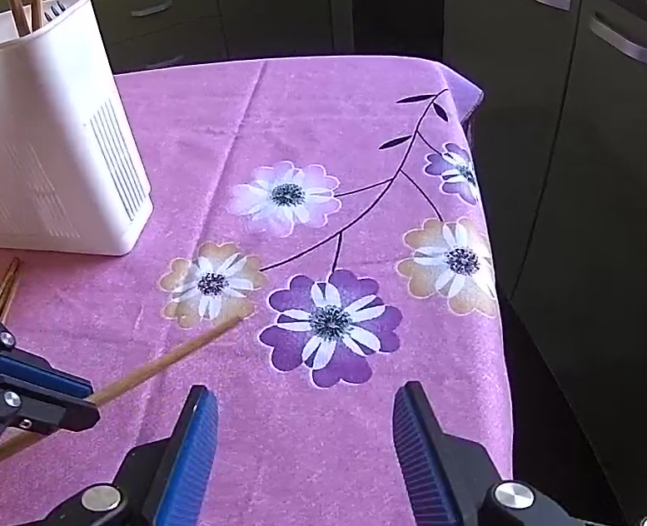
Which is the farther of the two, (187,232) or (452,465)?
(187,232)

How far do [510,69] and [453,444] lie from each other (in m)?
0.829

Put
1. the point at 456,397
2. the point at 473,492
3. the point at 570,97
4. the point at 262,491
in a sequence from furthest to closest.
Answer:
the point at 570,97 > the point at 456,397 > the point at 262,491 > the point at 473,492

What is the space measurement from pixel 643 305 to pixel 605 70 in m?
0.316

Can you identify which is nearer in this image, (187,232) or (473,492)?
(473,492)

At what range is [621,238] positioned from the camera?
62.5 cm

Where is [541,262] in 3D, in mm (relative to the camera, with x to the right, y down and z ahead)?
(396, -3, 873)

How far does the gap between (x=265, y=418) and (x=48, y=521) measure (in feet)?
0.547

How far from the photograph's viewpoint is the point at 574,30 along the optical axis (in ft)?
1.917

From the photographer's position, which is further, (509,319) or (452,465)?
(509,319)

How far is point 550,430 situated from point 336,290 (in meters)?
0.806

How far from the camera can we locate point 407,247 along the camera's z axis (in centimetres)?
29.7

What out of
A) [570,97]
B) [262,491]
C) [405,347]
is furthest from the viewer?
[570,97]

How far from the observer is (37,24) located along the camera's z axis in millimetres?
193

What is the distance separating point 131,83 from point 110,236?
0.264 metres

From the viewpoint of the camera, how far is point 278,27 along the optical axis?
1756mm

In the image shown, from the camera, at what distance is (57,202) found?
27.5 cm

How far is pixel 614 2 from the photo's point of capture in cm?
48.6

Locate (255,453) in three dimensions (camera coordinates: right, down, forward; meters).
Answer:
(-0.030, 0.086, 0.219)

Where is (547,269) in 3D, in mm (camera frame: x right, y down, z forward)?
(403, 9, 862)

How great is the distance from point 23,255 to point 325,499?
10.49 inches

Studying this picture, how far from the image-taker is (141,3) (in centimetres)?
153.7

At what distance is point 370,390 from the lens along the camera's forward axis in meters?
0.237
